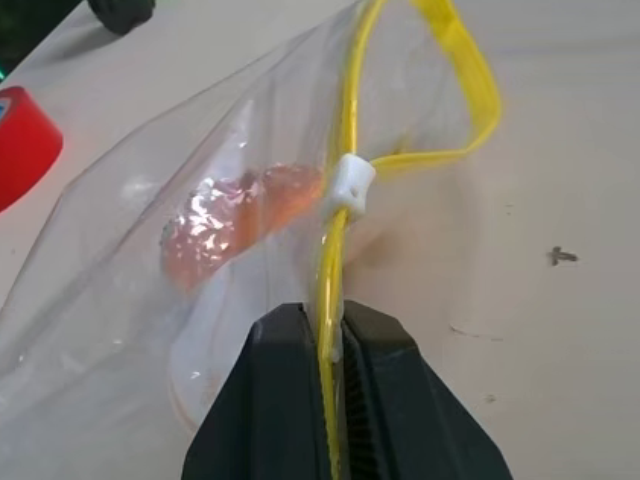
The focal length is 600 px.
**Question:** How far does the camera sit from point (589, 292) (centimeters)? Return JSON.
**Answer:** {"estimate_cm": 17.1}

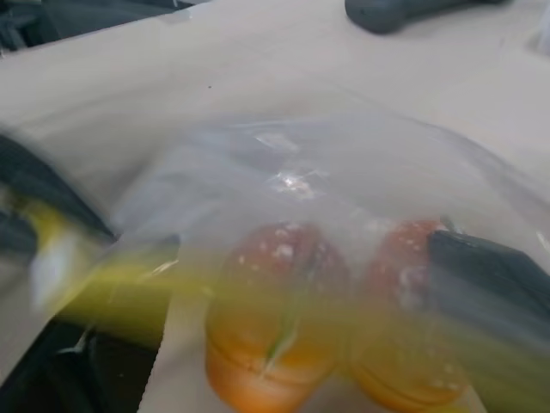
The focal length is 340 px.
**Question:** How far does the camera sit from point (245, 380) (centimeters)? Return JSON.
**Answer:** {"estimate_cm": 9.6}

